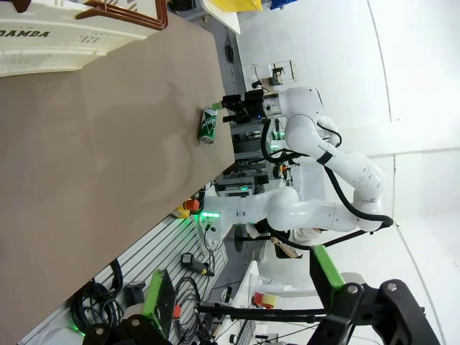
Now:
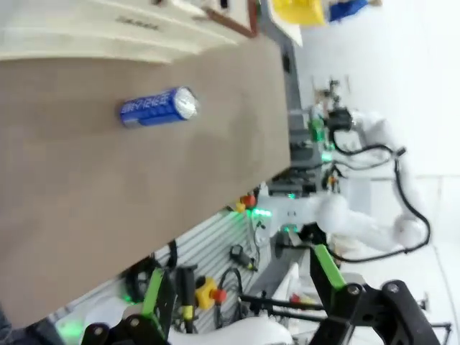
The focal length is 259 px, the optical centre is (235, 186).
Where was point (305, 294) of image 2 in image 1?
[267, 292]
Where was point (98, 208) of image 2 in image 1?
[16, 246]
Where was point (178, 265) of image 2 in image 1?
[125, 285]
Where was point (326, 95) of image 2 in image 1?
[270, 83]
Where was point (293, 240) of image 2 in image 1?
[251, 233]
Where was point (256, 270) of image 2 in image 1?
[212, 274]
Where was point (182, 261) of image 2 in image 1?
[128, 280]
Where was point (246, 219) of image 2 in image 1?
[193, 224]
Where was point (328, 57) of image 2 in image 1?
[271, 45]
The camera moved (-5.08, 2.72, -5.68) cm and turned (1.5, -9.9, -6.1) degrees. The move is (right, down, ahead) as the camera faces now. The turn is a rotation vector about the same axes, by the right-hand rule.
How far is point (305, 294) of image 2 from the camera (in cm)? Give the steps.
Match in image 1: (267, 292)
Lens distortion: too large to triangulate
Depth by eye ≈ 130.2 cm
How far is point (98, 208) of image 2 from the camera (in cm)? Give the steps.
Match in image 1: (16, 246)
Lens distortion: too large to triangulate
Depth by eye ≈ 36.8 cm
